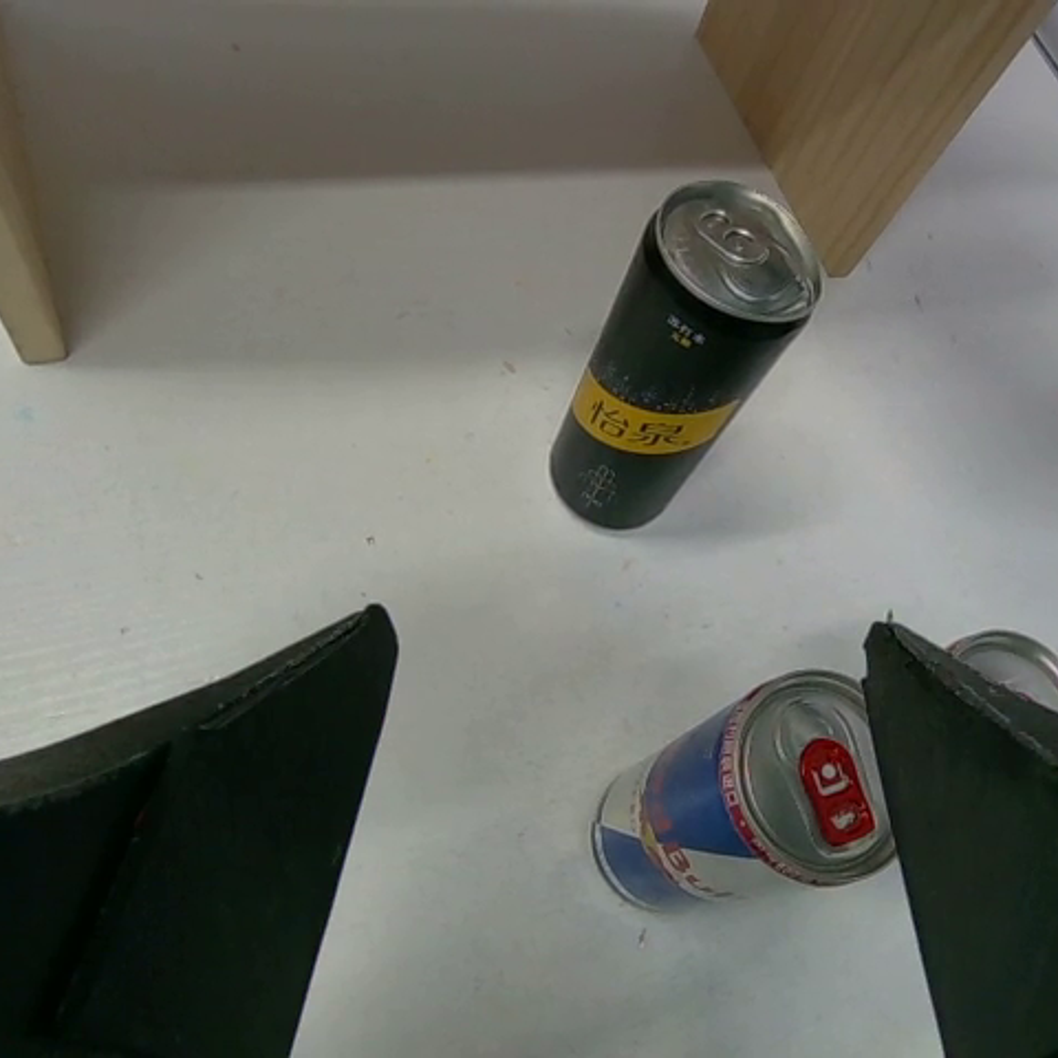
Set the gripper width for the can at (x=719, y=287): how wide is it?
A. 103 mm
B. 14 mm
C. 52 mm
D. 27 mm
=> C.
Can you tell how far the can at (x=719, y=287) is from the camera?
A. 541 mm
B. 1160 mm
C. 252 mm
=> C.
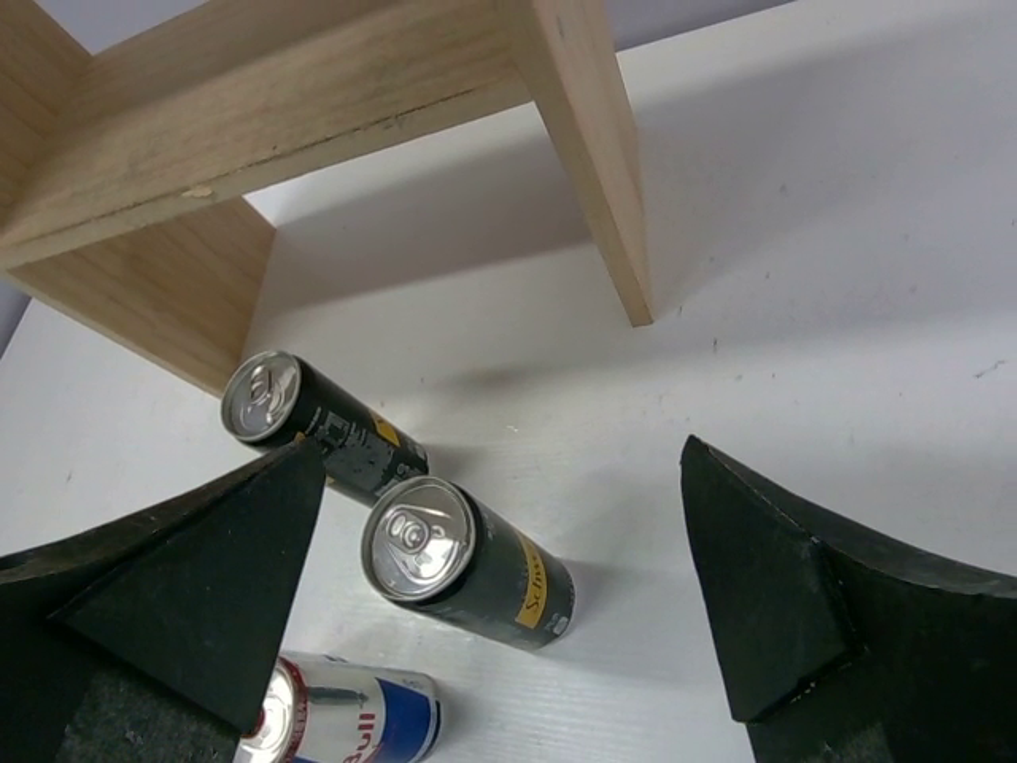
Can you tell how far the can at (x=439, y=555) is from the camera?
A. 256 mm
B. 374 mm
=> A.
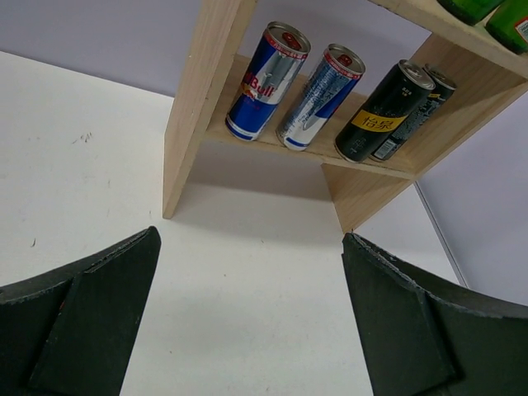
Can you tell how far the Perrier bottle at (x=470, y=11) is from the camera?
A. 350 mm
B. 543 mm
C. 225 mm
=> A.
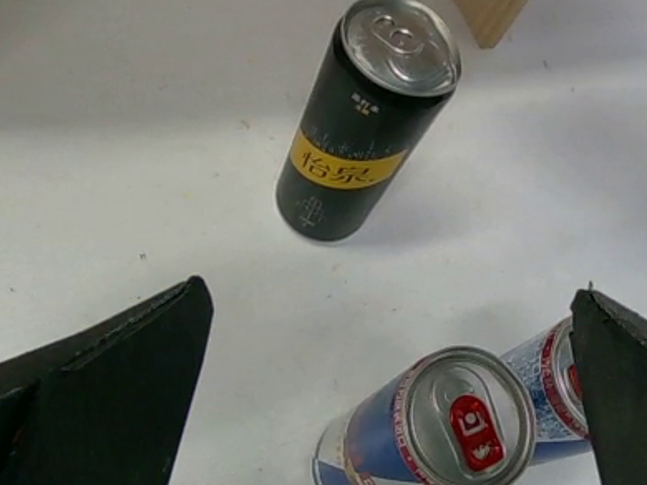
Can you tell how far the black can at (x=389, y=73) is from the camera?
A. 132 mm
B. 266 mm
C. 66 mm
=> B.
